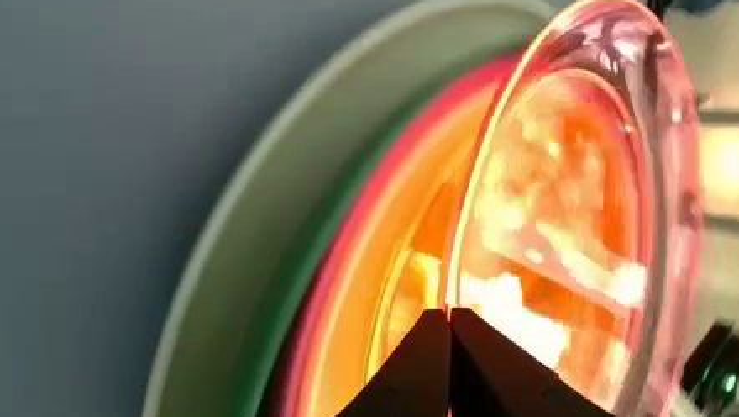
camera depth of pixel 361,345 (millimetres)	130
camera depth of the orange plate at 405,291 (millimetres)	136
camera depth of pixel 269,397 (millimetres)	123
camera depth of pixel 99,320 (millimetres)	123
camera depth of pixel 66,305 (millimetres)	118
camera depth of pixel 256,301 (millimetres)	129
